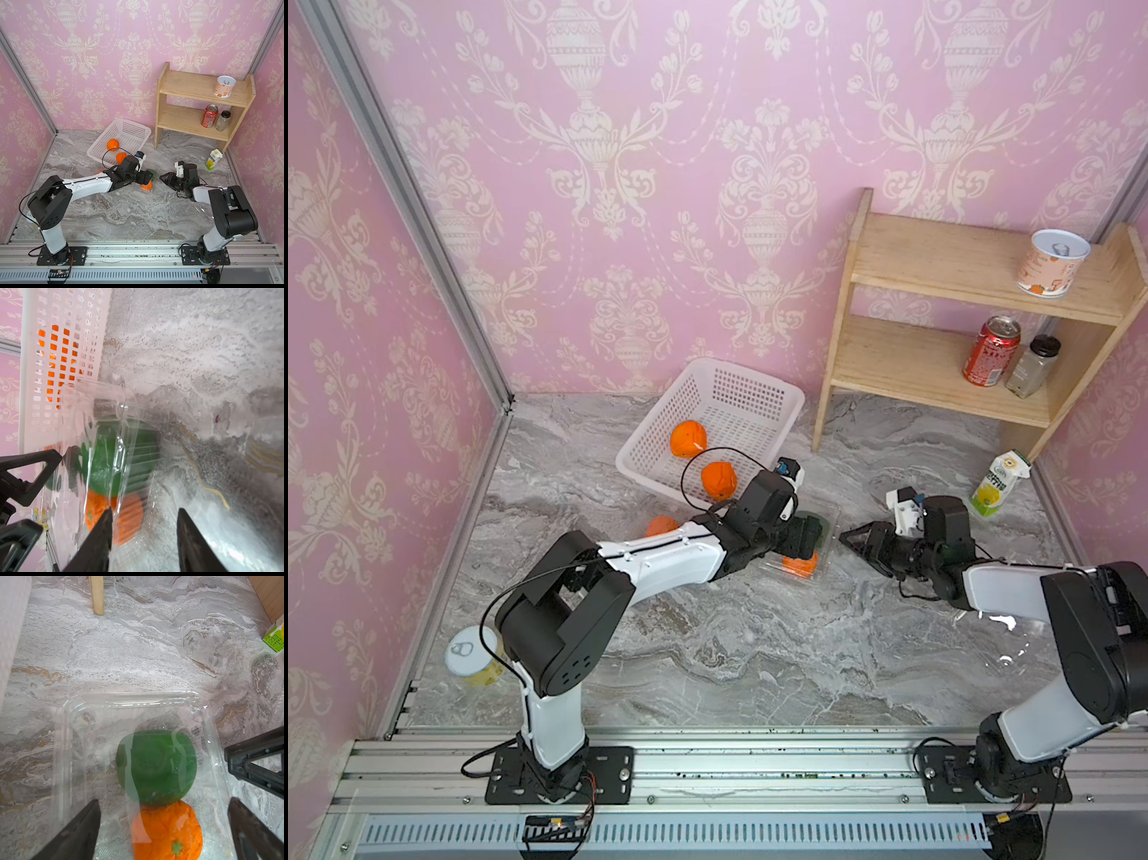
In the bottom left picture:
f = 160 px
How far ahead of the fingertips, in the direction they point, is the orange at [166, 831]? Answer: 0.017 m
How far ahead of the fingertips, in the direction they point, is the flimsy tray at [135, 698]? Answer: 0.131 m
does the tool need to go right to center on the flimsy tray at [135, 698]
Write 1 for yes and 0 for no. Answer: 0
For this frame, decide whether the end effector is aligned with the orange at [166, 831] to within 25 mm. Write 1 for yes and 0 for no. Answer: 0
